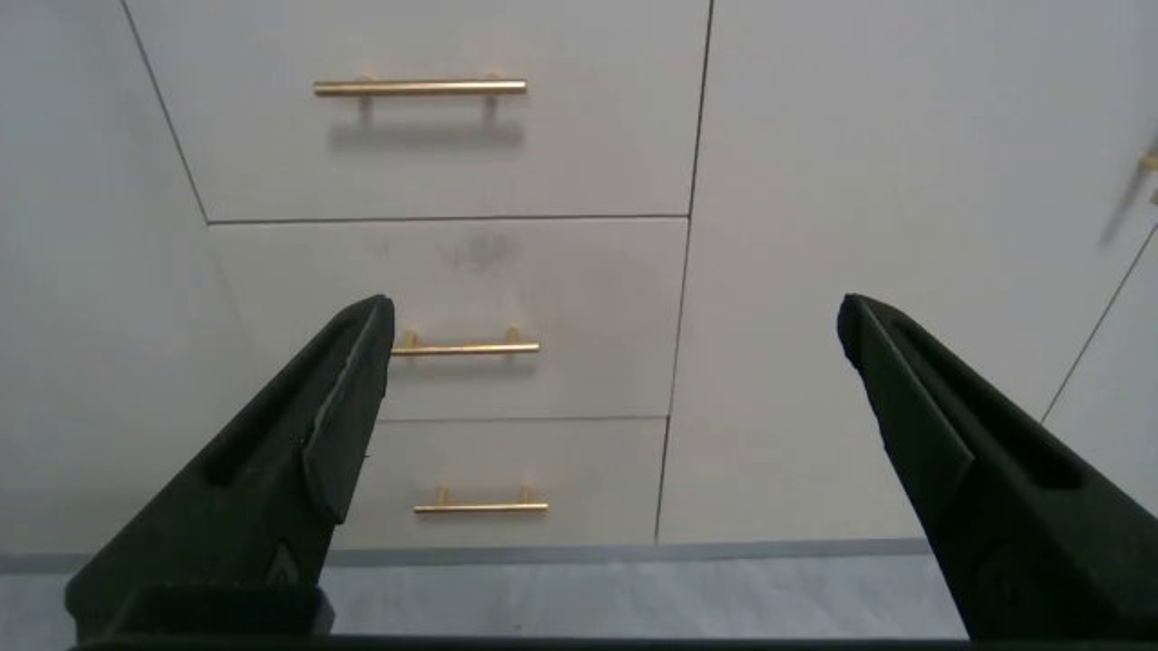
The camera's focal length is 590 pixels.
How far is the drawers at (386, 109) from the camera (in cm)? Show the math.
Actual size ≈ 39.2 cm
Opposite edges: (170, 109), (692, 109)
Apparent size = 692 - 170 = 522 px
Depth = focal length × actual size / apparent size = 590 × 39.2 / 522 = 44.3 cm
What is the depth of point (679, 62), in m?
0.430
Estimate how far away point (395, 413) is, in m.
0.627
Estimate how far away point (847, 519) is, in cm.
75.4
